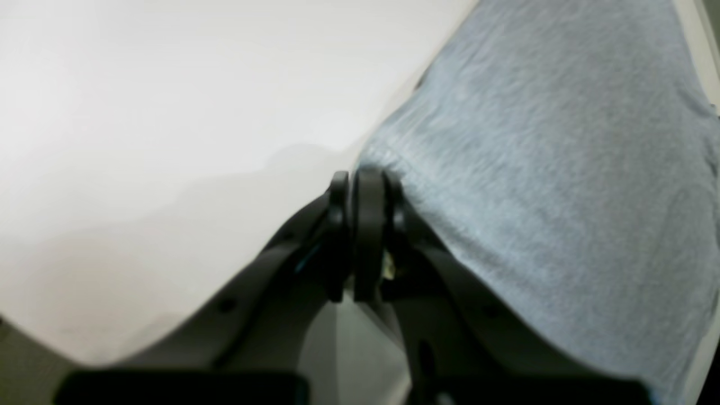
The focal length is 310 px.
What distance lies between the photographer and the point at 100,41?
119 mm

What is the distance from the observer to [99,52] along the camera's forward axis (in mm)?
118

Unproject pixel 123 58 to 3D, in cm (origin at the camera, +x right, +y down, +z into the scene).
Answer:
(-9.8, -5.9, 12.1)

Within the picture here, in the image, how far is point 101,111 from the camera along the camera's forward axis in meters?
0.119

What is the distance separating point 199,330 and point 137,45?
128mm

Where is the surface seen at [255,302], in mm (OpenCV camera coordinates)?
(-22, 19, 61)

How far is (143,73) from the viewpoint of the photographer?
0.124 meters

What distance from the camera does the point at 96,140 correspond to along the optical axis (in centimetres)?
11.9

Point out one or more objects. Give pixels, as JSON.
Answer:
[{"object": "T-shirt", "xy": [552, 169]}]

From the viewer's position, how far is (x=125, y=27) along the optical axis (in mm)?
122

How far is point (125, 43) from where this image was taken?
122 mm

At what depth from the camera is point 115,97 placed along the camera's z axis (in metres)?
0.121

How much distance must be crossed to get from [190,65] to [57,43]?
0.149 feet

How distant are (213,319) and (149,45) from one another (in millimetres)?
126
